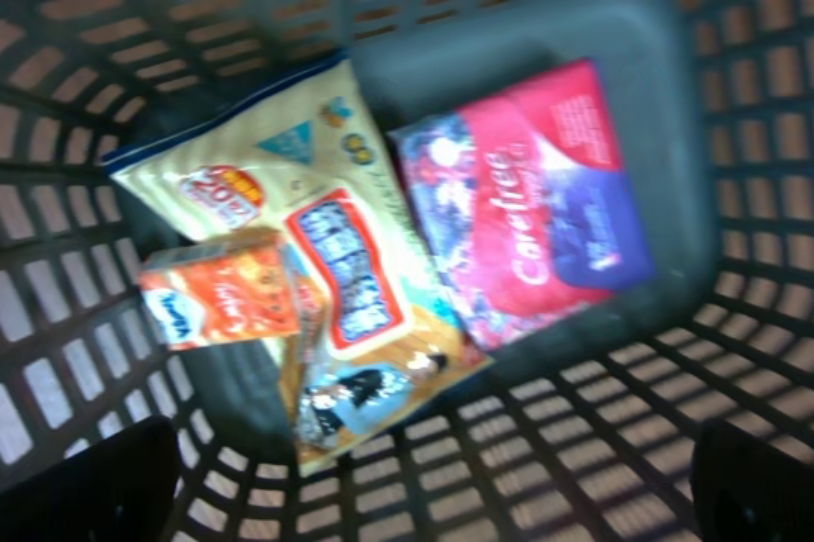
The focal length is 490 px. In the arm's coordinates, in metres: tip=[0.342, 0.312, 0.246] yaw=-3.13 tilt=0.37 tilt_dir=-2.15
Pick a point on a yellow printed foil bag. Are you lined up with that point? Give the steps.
Yellow printed foil bag: pixel (281, 167)
Spot straight below the gripper: (358, 285)
Error right in the picture ≈ -0.038 m
Error up in the picture ≈ 0.062 m
Picture right, in the arm's axes = (cos(yaw), sin(yaw)) = (cos(-3.13), sin(-3.13)) = (-1.000, -0.012)
Picture up, in the arm's axes = (-sin(yaw), cos(yaw)) = (0.012, -1.000)
Move = error right × picture right + error up × picture up = -0.038 × (-1.000, -0.012) + 0.062 × (0.012, -1.000) = (0.039, -0.062) m
Goal = tip + move = (0.342, 0.312) + (0.039, -0.062) = (0.381, 0.250) m
Distance to move = √(0.039² + (-0.062)²) = 0.073 m
Lined up (within 0.02 m)? 0.073 ≥ 0.02, so no
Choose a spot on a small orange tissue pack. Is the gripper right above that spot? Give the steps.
Small orange tissue pack: pixel (217, 292)
Spot straight below the gripper: (358, 285)
Error right in the picture ≈ -0.073 m
Error up in the picture ≈ -0.003 m
Picture right, in the arm's axes = (cos(yaw), sin(yaw)) = (cos(-3.13), sin(-3.13)) = (-1.000, -0.012)
Picture up, in the arm's axes = (-sin(yaw), cos(yaw)) = (0.012, -1.000)
Move = error right × picture right + error up × picture up = -0.073 × (-1.000, -0.012) + (-0.003) × (0.012, -1.000) = (0.073, 0.004) m
Goal = tip + move = (0.342, 0.312) + (0.073, 0.004) = (0.415, 0.316) m
Distance to move = √(0.073² + 0.004²) = 0.073 m
Lined up (within 0.02 m)? 0.073 ≥ 0.02, so no
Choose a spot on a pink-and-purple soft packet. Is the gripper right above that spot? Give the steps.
Pink-and-purple soft packet: pixel (525, 211)
Spot straight below the gripper: (358, 285)
Error right in the picture ≈ 0.088 m
Error up in the picture ≈ 0.041 m
Picture right, in the arm's axes = (cos(yaw), sin(yaw)) = (cos(-3.13), sin(-3.13)) = (-1.000, -0.012)
Picture up, in the arm's axes = (-sin(yaw), cos(yaw)) = (0.012, -1.000)
Move = error right × picture right + error up × picture up = 0.088 × (-1.000, -0.012) + 0.041 × (0.012, -1.000) = (-0.088, -0.042) m
Goal = tip + move = (0.342, 0.312) + (-0.088, -0.042) = (0.254, 0.270) m
Distance to move = √((-0.088)² + (-0.042)²) = 0.098 m
Lined up (within 0.02 m)? 0.098 ≥ 0.02, so no
